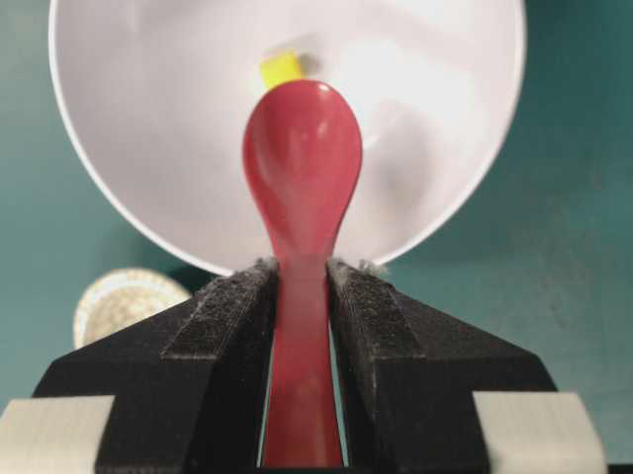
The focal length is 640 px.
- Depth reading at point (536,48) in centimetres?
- 24.9cm.
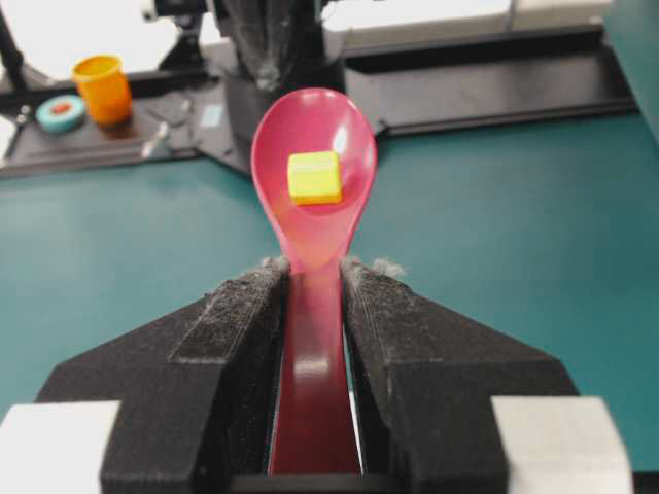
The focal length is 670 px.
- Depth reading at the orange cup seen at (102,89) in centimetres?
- 75.4cm.
